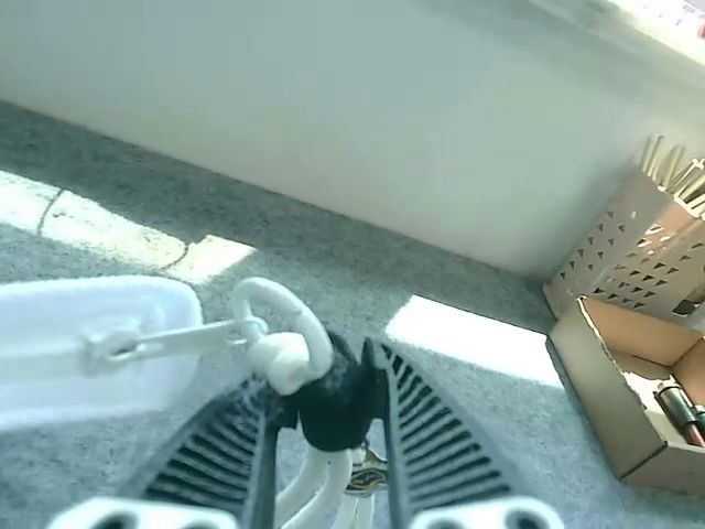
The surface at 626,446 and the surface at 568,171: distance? 296 millimeters
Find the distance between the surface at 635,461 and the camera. 428 millimeters
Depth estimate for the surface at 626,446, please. 438 millimeters
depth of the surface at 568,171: 566 millimeters
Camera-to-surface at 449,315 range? 506 millimeters
